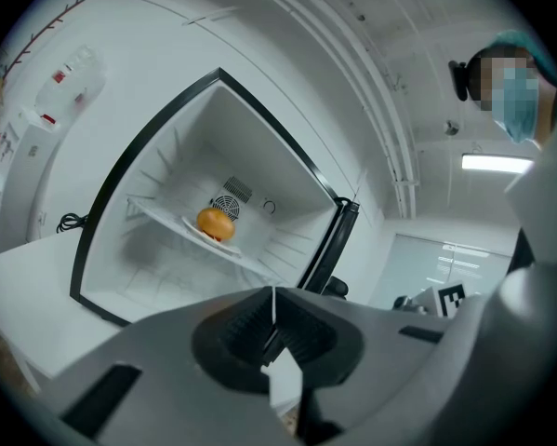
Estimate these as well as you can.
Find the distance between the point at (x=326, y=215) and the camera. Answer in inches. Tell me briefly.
The point at (x=326, y=215) is at a depth of 14.0 inches.
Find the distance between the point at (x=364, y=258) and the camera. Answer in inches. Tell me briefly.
The point at (x=364, y=258) is at a depth of 85.7 inches.
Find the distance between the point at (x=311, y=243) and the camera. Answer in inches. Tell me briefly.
The point at (x=311, y=243) is at a depth of 13.5 inches.
